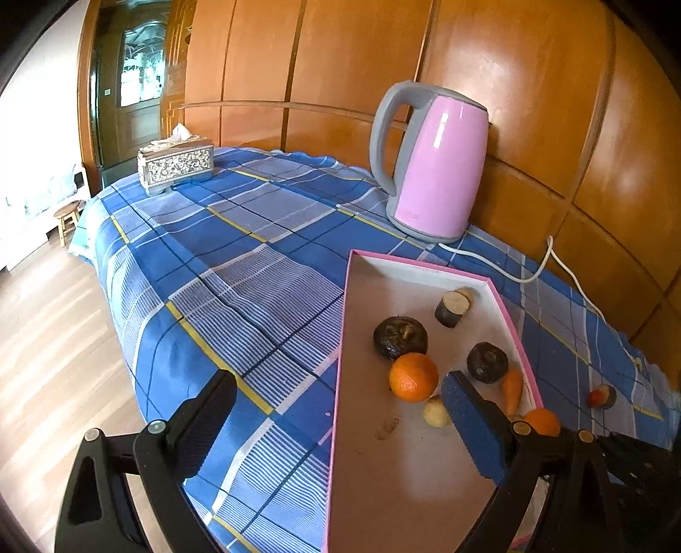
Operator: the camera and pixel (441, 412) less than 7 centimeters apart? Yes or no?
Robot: no
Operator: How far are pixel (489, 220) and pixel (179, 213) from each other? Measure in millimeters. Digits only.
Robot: 606
